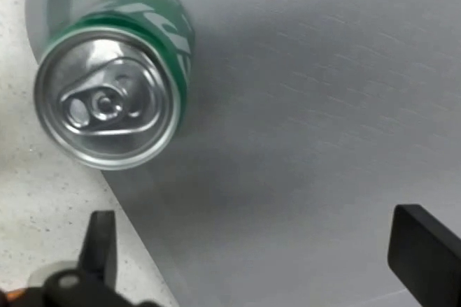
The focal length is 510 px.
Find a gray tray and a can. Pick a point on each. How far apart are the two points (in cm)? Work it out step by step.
Gray tray: pixel (396, 77), depth ~ 27.5 cm
Can: pixel (114, 68), depth ~ 17.8 cm
Offset in the image plane ~ 14.5 cm
Depth offset = 27.5 - 17.8 = 9.7 cm
Straight-line distance = sqrt(offset in the image plane**2 + depth offset**2) = sqrt(14.5**2 + 9.7**2) = 17.4 cm
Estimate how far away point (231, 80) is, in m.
0.283
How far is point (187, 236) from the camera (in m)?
0.330
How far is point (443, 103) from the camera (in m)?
0.279
